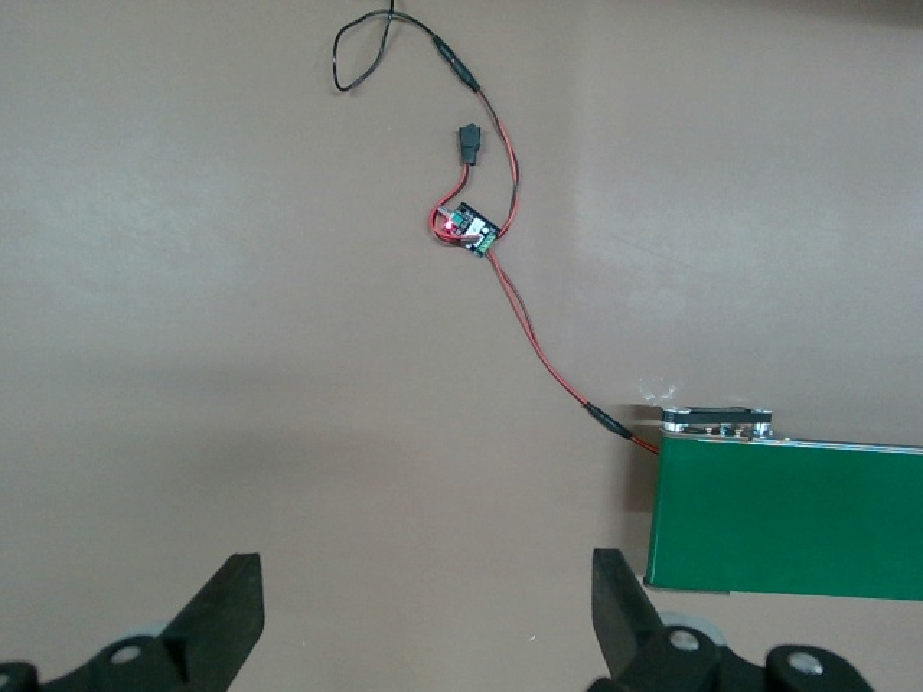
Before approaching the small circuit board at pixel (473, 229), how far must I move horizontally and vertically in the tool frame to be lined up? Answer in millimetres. 17 mm right, 150 mm up
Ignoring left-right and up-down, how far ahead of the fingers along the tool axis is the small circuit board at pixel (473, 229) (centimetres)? 41.5 cm
